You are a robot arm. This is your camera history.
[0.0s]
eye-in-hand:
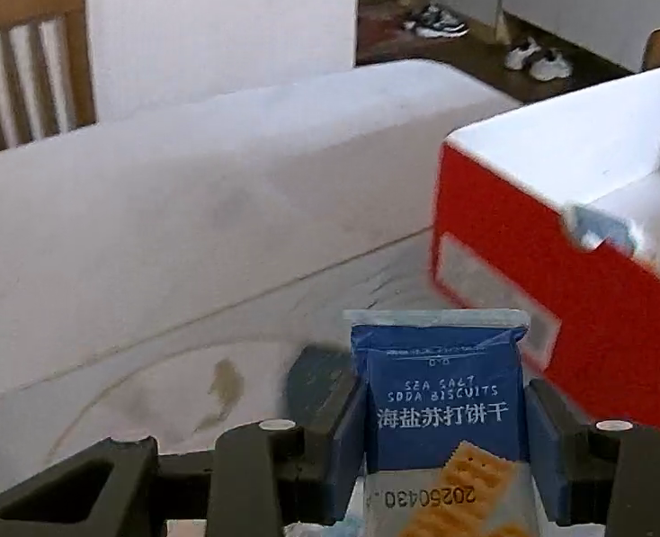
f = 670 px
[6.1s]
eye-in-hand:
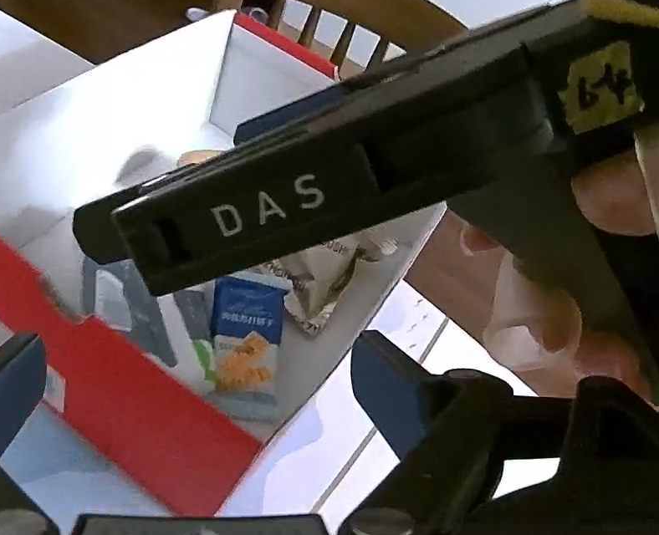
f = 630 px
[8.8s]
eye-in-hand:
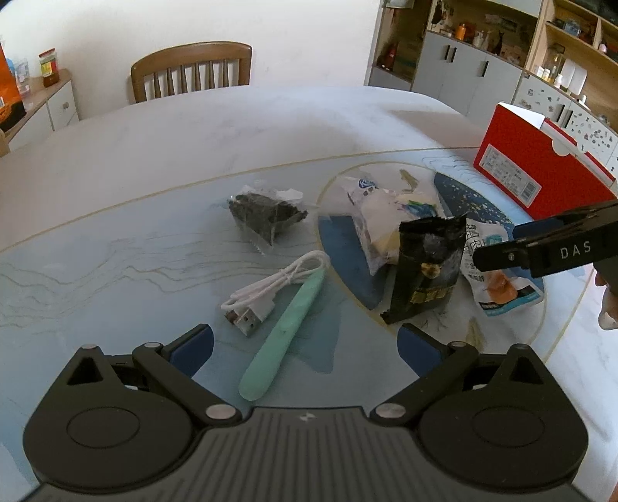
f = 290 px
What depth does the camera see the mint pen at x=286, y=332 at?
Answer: Approximately 6.4 inches.
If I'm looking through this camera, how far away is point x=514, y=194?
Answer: About 12.5 inches from the camera.
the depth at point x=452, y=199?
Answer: Depth: 11.5 inches.
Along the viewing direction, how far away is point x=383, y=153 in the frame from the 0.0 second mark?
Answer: That's 22.8 inches.
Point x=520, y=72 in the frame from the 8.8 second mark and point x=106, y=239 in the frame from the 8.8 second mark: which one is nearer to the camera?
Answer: It looks like point x=106, y=239 in the frame from the 8.8 second mark is nearer.
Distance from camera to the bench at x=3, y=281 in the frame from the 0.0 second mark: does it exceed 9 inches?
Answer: yes
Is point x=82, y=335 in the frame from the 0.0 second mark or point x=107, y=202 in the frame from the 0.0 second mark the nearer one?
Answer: Point x=82, y=335 in the frame from the 0.0 second mark, it seems.
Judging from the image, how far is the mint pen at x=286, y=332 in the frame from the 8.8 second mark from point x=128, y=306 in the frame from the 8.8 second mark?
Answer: 4.2 inches or so.
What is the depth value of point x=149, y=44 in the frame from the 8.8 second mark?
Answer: About 27.6 inches.
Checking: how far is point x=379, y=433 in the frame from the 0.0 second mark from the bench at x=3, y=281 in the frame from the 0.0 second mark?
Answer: roughly 15.5 inches
